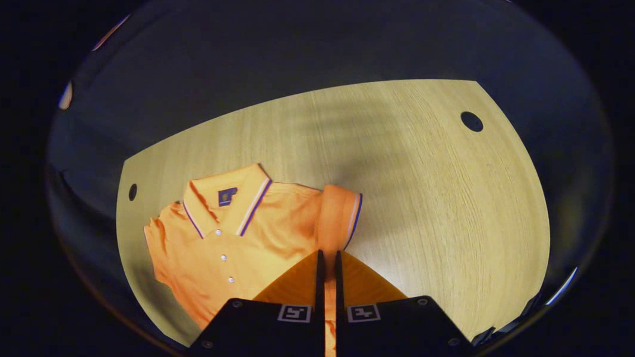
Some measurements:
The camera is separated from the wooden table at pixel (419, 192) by 248 mm.
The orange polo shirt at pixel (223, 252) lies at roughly 248 mm from the camera.
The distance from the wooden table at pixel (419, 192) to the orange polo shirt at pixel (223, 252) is 312 mm.
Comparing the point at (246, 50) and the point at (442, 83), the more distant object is the point at (442, 83).
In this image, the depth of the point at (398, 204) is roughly 248 mm.
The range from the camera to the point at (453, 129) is 276 mm.
